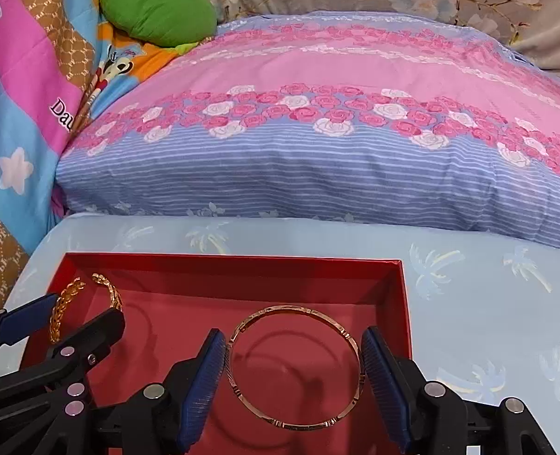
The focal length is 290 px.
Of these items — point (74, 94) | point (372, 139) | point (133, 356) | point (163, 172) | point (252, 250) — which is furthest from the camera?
point (74, 94)

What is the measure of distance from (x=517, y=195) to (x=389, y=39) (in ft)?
1.72

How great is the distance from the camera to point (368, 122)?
26.1 cm

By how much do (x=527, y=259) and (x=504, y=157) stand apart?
107 millimetres

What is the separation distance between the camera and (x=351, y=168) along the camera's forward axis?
9.27 inches

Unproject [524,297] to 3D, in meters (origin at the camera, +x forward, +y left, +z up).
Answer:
(0.153, -0.184, -0.046)

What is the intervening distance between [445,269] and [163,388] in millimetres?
191

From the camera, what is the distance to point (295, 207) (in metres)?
0.27

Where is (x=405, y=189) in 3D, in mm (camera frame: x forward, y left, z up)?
(228, -105, 35)

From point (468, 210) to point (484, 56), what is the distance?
1.936 feet

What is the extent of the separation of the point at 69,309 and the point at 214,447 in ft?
0.51

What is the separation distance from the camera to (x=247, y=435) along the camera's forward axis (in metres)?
0.13

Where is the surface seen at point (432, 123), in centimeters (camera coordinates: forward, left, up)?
(25.6, -15.5, 11.3)

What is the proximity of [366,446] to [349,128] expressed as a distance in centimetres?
25.3

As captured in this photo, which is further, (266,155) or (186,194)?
(186,194)

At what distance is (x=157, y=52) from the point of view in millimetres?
548

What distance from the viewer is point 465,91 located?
32.1 centimetres

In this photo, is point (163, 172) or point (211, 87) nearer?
point (163, 172)

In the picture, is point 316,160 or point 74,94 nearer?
point 316,160

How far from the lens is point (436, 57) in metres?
0.44

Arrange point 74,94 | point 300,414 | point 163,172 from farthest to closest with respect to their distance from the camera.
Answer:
1. point 74,94
2. point 163,172
3. point 300,414

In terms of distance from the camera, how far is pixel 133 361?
0.545ft

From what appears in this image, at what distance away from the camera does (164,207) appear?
307 mm
